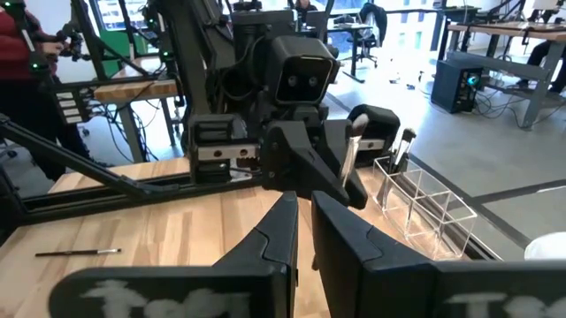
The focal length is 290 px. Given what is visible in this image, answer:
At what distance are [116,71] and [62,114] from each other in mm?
547

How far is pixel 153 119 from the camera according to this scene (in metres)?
2.180

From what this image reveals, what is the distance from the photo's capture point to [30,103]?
143.9 centimetres

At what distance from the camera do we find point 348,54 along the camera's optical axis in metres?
4.510

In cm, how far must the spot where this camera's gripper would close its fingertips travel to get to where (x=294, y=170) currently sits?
10.8

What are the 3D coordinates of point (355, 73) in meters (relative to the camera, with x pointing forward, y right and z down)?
(4.532, 1.172, -1.309)

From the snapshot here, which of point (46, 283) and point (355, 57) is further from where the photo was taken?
point (355, 57)

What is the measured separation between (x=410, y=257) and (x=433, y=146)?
106.19 inches

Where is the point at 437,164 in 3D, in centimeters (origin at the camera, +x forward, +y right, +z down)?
(218.0, 118.5, 6.1)

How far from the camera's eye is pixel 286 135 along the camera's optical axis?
0.705 ft

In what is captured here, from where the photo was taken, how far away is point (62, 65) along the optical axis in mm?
1513

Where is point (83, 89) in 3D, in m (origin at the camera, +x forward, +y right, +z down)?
(1.459, -1.012, -0.343)

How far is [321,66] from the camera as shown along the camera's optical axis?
0.237m

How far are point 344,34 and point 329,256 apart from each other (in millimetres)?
4749

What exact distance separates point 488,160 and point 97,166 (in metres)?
2.544

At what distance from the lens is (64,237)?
0.499 m

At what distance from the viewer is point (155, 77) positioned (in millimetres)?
1514

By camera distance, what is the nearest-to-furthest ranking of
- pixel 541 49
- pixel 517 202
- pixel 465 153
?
pixel 517 202
pixel 465 153
pixel 541 49

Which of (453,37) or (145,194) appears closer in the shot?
(145,194)

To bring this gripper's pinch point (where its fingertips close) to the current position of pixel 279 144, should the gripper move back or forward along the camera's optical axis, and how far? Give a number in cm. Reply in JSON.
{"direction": "forward", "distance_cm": 11.1}

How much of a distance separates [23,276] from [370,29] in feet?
15.868

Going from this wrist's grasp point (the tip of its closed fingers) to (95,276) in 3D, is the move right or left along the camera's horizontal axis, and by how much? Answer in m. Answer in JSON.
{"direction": "left", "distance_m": 0.033}

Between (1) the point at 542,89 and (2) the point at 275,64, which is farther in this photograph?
(1) the point at 542,89

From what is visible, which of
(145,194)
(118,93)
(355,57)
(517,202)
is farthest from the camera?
(355,57)

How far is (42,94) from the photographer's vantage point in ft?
4.721

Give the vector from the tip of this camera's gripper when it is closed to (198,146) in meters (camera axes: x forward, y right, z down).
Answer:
(0.106, -0.073, -0.026)

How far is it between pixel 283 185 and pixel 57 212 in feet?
1.748
